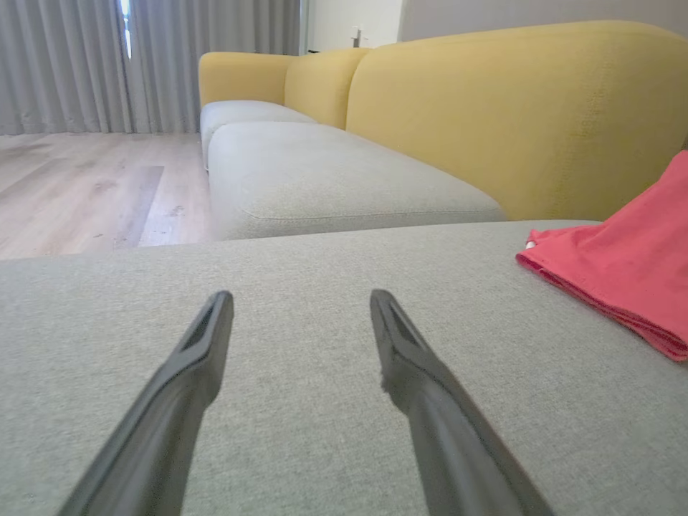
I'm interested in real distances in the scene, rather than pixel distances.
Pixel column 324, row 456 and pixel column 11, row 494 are 133 mm apart.
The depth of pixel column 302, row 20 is 3048 mm.
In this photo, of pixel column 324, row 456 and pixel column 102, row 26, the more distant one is pixel column 102, row 26.
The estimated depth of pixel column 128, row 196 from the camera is 1499 mm.
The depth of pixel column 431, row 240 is 411 mm.
